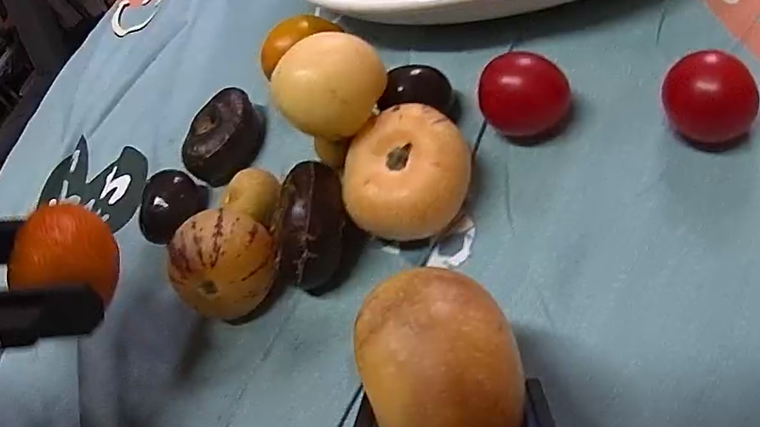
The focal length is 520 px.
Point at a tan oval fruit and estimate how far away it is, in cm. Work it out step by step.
Location: (437, 355)
Edges: (367, 396), (516, 346)
Apparent size = √((516 − 367)² + (396 − 346)²) = 157 px
Actual size ≈ 3.1 cm
Depth = focal length × actual size / apparent size = 520 × 3.1 / 157 = 10.3 cm
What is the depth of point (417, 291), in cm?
10.5
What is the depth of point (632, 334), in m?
0.143
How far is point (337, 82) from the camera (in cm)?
15.3
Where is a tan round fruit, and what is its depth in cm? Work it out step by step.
Location: (408, 167)
Edges: (407, 104), (407, 240)
Apparent size = 240 − 104 = 136 px
Actual size ≈ 4.5 cm
Depth = focal length × actual size / apparent size = 520 × 4.5 / 136 = 17.2 cm
